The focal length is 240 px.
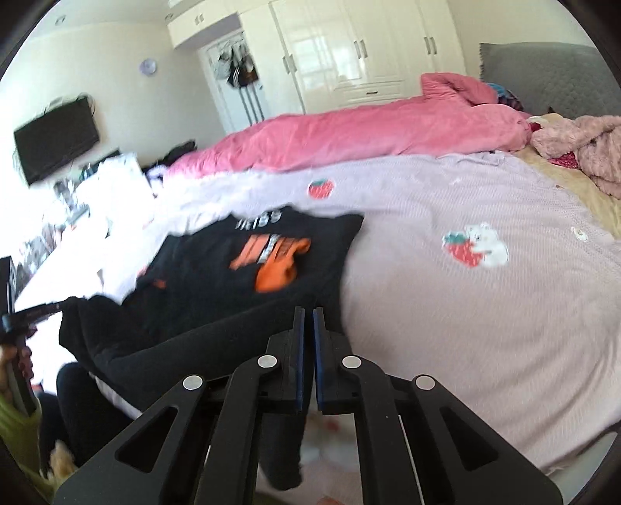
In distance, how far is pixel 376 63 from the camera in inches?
74.10

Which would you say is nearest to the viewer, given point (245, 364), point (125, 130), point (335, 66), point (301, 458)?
point (245, 364)

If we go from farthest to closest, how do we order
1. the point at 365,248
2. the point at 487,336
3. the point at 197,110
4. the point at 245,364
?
the point at 197,110, the point at 365,248, the point at 487,336, the point at 245,364

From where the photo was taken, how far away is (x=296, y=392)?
6.6 centimetres

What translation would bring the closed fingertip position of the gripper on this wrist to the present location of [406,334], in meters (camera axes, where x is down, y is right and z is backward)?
(0.034, 0.087, -0.063)

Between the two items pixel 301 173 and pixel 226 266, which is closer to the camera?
pixel 226 266

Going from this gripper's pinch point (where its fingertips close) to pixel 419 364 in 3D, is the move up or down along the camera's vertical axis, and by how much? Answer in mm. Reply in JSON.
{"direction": "down", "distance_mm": 52}

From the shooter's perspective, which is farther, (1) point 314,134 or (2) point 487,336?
(1) point 314,134

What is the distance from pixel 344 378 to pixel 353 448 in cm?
11.7

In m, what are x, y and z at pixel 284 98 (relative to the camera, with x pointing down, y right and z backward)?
(-1.813, -0.279, -2.321)

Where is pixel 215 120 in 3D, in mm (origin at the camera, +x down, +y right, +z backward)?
(-2016, -1392, -2955)

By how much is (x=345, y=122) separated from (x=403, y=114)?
157 mm

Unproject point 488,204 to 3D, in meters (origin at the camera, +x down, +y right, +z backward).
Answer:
(-0.086, 0.300, -0.306)

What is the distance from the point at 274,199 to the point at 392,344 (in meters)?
0.413

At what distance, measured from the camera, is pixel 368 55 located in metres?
1.832

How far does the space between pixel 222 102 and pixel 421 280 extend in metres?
3.839

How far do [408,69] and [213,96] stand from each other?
2.759m

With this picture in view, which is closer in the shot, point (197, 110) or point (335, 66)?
point (335, 66)

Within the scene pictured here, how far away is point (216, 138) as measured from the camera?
9.892 ft

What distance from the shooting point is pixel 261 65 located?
2.056 meters

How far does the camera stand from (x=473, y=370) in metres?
0.141

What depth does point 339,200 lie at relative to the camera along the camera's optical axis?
435 millimetres

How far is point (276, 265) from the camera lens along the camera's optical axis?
0.305m

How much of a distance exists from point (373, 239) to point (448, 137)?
1.326ft

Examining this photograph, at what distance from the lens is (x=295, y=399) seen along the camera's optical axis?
0.063 meters

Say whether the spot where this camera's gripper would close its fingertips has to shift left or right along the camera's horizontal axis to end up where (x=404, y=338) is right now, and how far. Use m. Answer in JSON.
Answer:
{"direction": "right", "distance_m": 0.084}

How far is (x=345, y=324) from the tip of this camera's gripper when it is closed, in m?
0.105
